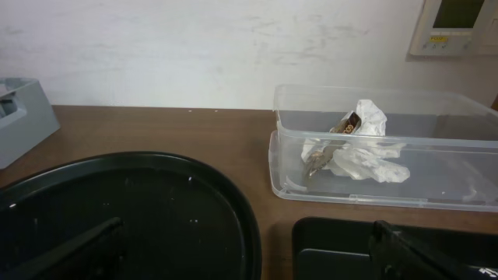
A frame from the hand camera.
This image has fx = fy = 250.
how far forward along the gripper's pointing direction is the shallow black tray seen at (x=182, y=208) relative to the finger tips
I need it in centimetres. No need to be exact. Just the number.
19
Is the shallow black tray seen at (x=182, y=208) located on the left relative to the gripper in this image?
yep
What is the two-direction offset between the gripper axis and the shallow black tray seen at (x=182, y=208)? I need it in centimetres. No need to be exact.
left 9 and down 15
